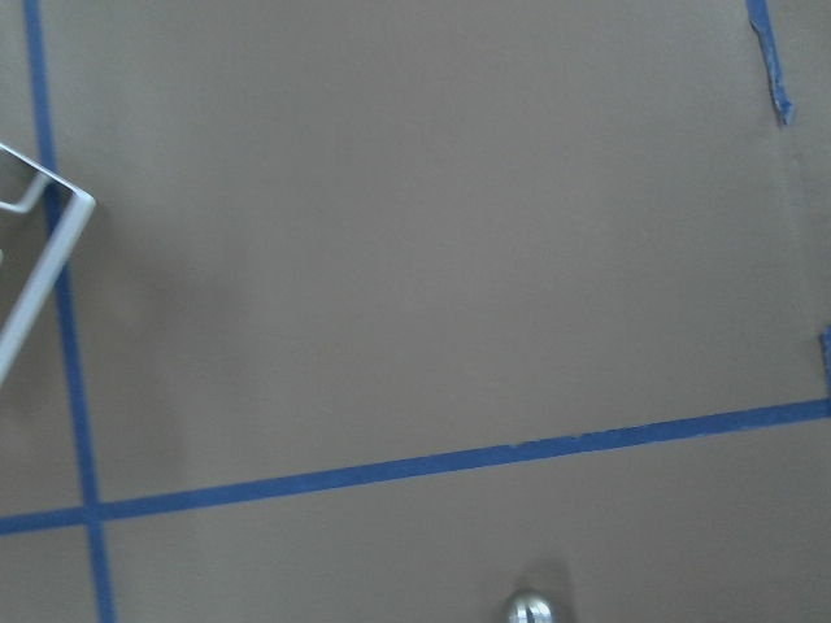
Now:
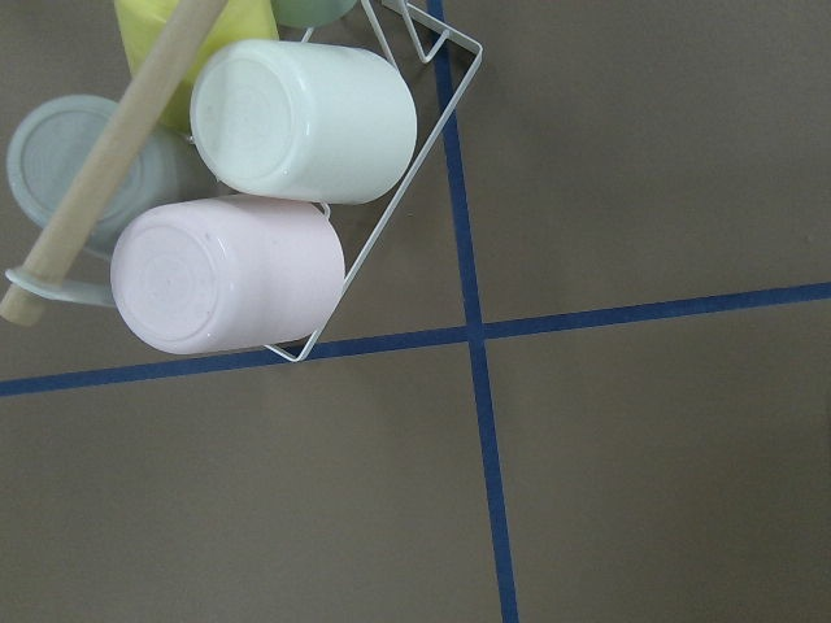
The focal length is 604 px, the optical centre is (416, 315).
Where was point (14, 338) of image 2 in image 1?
out of view
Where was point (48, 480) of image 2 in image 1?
out of view
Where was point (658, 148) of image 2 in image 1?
[286, 300]
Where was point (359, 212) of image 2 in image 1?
out of view
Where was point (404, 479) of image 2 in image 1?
out of view
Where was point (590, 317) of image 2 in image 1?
[214, 494]
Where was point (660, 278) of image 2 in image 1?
[289, 448]
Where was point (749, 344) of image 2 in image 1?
[387, 524]
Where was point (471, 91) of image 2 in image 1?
[87, 241]
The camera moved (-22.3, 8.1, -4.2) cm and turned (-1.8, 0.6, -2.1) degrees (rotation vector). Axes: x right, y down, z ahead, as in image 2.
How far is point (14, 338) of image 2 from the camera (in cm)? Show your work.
Match in image 1: out of view, so can't triangulate
Depth ≈ 39.5 cm
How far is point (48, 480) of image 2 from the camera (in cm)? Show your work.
Match in image 1: out of view, so can't triangulate
Depth ≈ 39.1 cm
